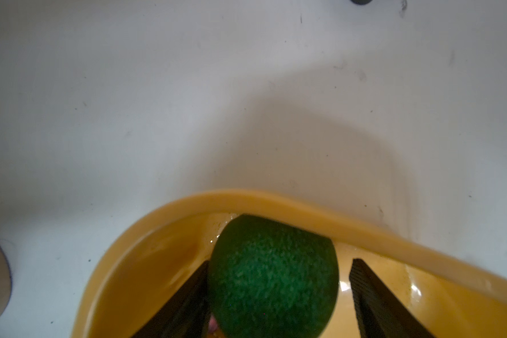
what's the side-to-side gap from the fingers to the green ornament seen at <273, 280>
My estimate is 0.3cm to the left.
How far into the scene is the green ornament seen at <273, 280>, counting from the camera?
Depth: 7.5cm.
